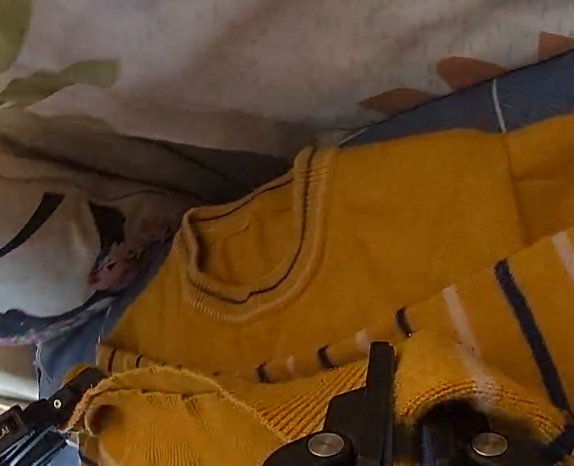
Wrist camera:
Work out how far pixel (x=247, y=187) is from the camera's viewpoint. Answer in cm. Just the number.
34.8
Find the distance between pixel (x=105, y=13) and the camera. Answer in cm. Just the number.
13.1
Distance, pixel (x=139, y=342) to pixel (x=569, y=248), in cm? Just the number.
29.4
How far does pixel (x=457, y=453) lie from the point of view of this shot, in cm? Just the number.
7.5
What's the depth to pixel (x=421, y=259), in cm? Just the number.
14.9
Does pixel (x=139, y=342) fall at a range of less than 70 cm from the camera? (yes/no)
Yes.
